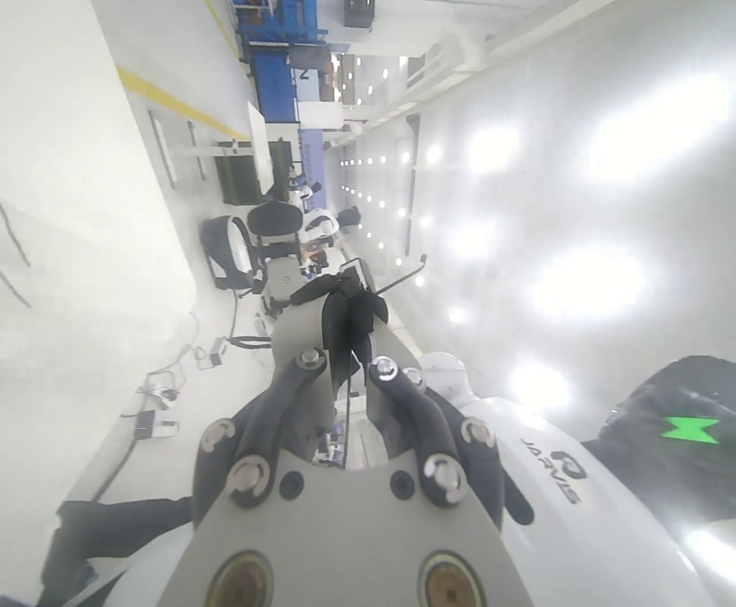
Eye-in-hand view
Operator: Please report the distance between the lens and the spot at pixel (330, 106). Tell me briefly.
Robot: Close to 5.93 meters.
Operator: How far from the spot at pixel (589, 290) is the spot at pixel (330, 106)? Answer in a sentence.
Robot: The distance is about 6.30 meters.
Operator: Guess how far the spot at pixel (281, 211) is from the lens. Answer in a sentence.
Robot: It's roughly 0.26 meters from the lens.
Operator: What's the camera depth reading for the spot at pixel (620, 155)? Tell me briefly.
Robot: Approximately 3.24 meters.
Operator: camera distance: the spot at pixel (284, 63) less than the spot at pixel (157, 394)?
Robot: Nope.
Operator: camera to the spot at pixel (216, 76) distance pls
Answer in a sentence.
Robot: I'd say 3.01 meters.
